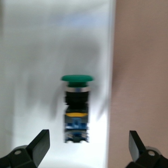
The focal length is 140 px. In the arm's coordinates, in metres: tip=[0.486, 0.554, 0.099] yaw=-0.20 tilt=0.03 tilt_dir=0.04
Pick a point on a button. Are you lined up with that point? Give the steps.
Button: at (76, 105)
Spot straight below the gripper: (91, 123)
Gap right in the image ≈ -0.016 m
Gap up in the image ≈ 0.037 m
Image right, in the arm's axes = (cos(yaw), sin(yaw)) = (cos(-0.20), sin(-0.20)) = (0.980, -0.199)
Image up, in the arm's axes = (-sin(yaw), cos(yaw)) = (0.199, 0.980)
Move = gap right · image right + gap up · image up = -0.016 · (0.980, -0.199) + 0.037 · (0.199, 0.980) = (-0.008, 0.039) m
New position = tip + move = (0.486, 0.554) + (-0.008, 0.039) = (0.478, 0.593) m
Length of the move = √((-0.008)² + 0.039²) = 0.040 m
Lined up (within 0.02 m)? 0.040 ≥ 0.02, so no
